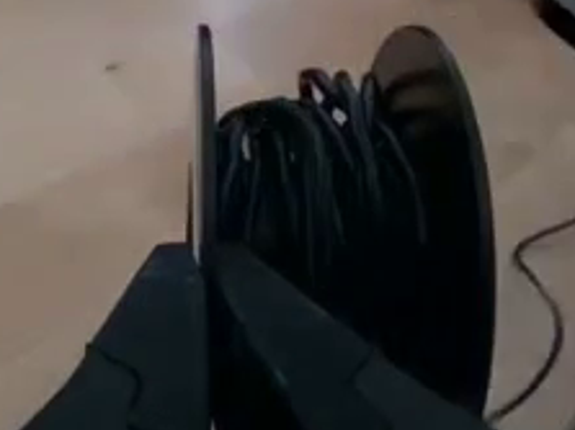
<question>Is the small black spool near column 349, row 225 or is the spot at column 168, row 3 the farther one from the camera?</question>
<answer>The spot at column 168, row 3</answer>
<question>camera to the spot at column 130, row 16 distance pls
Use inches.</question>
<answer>13.4 inches</answer>
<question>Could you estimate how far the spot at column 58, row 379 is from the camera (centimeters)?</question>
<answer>20.8 centimeters</answer>
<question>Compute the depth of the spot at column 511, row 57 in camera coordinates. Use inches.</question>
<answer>18.4 inches</answer>
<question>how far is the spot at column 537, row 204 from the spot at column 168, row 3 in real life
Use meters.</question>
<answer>0.176 meters</answer>
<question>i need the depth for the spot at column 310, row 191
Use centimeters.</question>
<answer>13.2 centimeters</answer>
